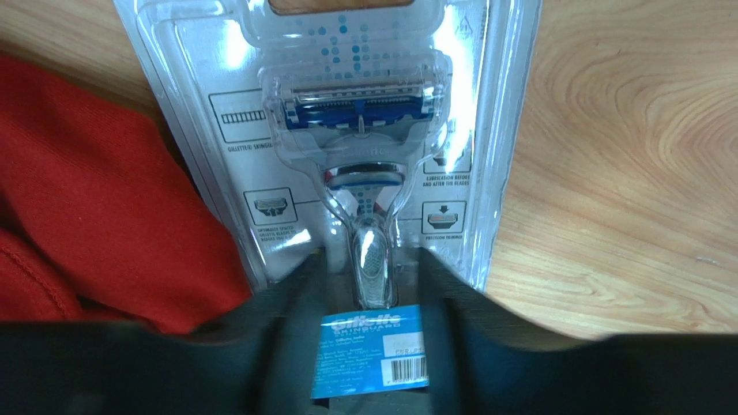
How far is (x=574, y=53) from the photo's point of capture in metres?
0.107

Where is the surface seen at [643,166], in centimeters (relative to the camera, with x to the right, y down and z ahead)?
(9.9, -1.7, 13.7)

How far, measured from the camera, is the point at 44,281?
10.4 centimetres

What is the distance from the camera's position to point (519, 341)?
6.4 centimetres

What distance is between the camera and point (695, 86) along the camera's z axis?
117 mm

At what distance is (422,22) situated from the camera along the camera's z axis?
96mm

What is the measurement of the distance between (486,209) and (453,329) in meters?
0.070

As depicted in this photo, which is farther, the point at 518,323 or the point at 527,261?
the point at 527,261

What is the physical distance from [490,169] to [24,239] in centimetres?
14.0

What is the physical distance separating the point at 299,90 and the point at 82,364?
0.083m

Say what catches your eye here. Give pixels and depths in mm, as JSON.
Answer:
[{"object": "crumpled red cloth", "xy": [86, 216], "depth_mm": 99}]

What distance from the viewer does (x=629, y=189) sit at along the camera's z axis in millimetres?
143

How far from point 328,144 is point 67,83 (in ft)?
0.219

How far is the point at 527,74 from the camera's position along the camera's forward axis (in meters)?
0.109

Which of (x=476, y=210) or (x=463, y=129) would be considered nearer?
(x=463, y=129)

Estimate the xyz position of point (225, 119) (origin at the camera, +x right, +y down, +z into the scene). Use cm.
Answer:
(-4.2, -2.6, 10.5)

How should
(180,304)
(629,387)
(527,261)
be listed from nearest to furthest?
1. (629,387)
2. (180,304)
3. (527,261)

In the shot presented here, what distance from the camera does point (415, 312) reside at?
150 millimetres
